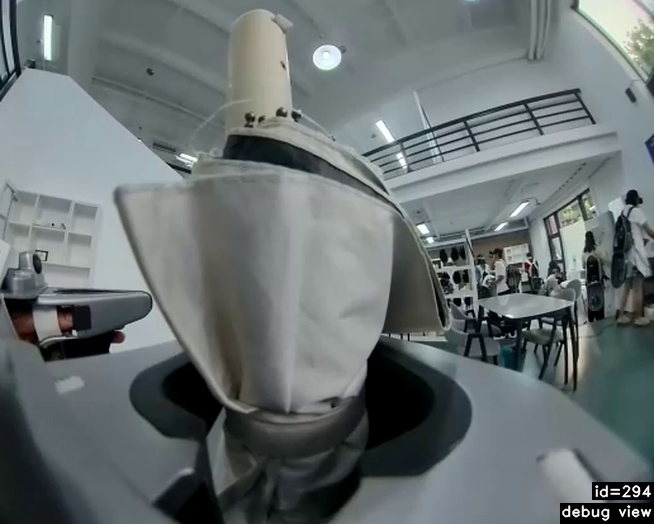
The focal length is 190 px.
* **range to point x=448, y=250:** 10.7ft
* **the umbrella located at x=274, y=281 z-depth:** 0.2ft
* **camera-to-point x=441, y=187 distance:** 9.2ft
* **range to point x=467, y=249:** 9.5ft
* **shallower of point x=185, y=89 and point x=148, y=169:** Point x=148, y=169
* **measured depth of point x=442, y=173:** 8.9ft
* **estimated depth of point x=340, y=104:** 12.2ft
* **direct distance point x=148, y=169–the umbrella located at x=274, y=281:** 9.1ft
